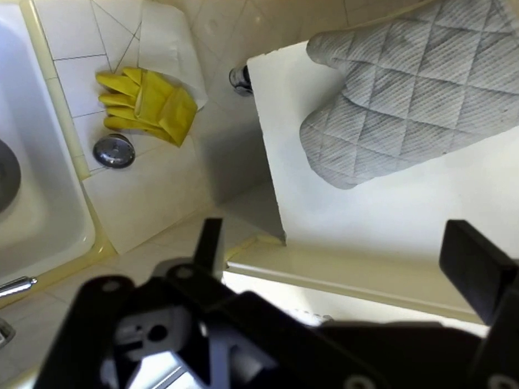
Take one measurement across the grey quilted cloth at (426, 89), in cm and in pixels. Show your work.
Real span ≈ 15.2 cm
Edges: (400, 16), (449, 151)
Apparent span = √((449 − 400)² + (151 − 16)²) = 144 px
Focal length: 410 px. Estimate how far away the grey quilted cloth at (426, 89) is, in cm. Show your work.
Depth = focal length × real span ÷ apparent span = 410 × 15.2 ÷ 144 = 43.3 cm
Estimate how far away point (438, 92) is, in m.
0.406
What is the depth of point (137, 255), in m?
0.844
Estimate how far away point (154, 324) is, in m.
0.113
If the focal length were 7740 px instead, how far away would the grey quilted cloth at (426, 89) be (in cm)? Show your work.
Depth = focal length × real span ÷ apparent span = 7740 × 15.2 ÷ 144 = 817.0 cm
